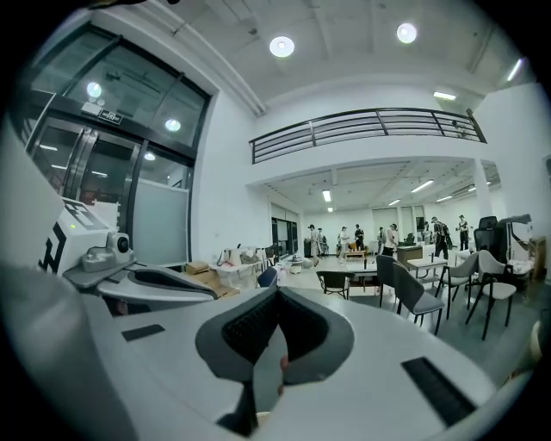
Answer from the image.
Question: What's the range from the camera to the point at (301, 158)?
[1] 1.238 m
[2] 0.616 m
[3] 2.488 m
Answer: 3

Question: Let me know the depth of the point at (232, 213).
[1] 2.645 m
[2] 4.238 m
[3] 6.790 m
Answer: 1

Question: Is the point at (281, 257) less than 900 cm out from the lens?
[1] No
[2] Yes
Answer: 2

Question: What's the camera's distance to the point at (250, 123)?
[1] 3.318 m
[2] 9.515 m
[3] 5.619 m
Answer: 1

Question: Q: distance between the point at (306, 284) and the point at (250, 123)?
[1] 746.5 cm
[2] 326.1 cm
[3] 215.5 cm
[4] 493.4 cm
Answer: 4

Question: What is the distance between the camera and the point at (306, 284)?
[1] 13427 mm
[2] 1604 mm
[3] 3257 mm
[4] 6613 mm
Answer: 3

